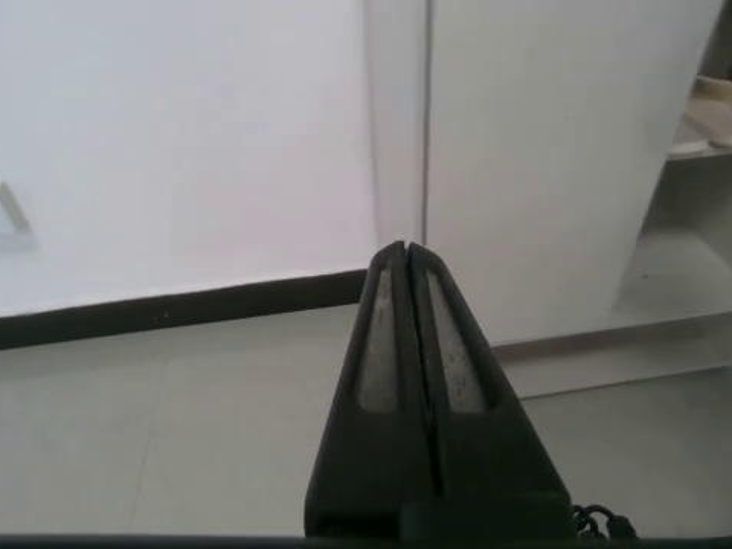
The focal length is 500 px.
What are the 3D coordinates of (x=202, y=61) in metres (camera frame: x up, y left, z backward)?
(0.247, 0.192, -0.579)

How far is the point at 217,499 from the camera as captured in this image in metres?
0.589

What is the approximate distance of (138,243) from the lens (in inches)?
27.41

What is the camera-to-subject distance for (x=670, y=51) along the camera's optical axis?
15.82 inches

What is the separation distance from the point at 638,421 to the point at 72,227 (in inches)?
31.43

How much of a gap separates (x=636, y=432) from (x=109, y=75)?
78.3cm

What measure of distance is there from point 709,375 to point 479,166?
20.90 inches

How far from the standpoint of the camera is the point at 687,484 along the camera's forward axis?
1.932 feet

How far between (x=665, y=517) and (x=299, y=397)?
46.7cm

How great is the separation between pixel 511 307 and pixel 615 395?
0.262m

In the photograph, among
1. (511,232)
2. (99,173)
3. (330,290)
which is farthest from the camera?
(330,290)

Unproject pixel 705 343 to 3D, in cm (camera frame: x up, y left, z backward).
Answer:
(-10.1, -49.3, -72.0)

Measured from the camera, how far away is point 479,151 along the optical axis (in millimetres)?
425

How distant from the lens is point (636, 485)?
58.9 centimetres

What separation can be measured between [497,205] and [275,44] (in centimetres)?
32.8

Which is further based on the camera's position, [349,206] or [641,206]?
[349,206]

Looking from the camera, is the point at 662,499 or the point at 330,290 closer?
the point at 662,499

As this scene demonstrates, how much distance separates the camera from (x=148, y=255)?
71.0 centimetres

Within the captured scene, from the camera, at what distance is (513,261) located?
1.669ft

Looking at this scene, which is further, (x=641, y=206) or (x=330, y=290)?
(x=330, y=290)

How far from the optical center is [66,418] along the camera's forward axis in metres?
0.674

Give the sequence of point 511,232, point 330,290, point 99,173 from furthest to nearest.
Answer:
point 330,290, point 99,173, point 511,232

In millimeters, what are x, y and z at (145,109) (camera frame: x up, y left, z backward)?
(199, 266, -598)
